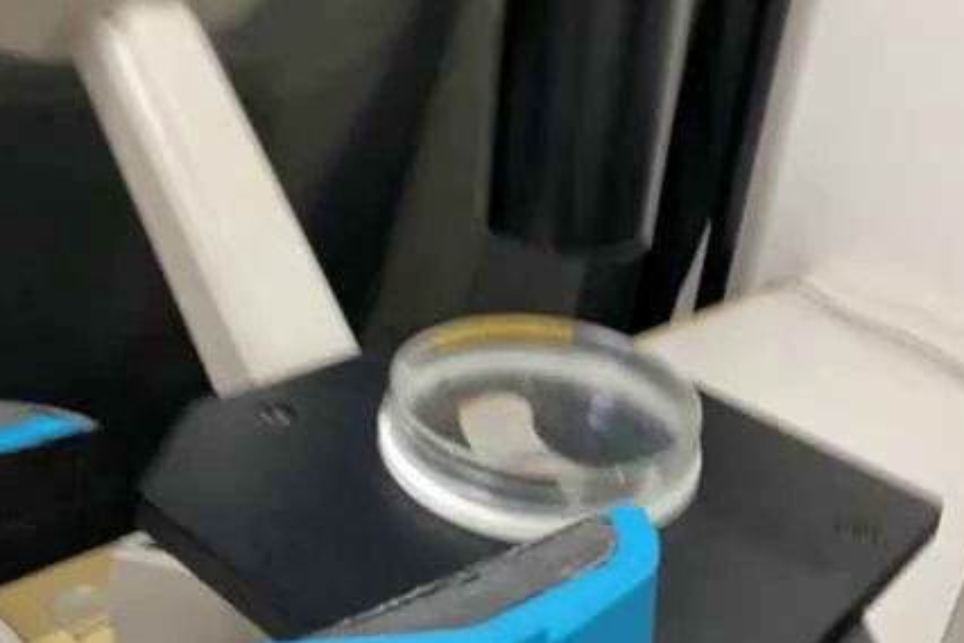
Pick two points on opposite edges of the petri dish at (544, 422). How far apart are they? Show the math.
Actual size: about 9.3 cm
Edge pixels: (376, 429), (700, 429)
Size in the image = 700 - 376 = 324 px
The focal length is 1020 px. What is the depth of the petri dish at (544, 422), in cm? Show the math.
Distance = focal length * actual size / size in the image = 1020 * 9.3 / 324 = 29.3 cm
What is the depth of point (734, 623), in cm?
26.2
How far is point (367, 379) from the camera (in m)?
0.325
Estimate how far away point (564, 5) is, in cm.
21.6
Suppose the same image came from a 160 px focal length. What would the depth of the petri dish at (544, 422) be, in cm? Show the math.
Distance = focal length * actual size / size in the image = 160 * 9.3 / 324 = 4.6 cm
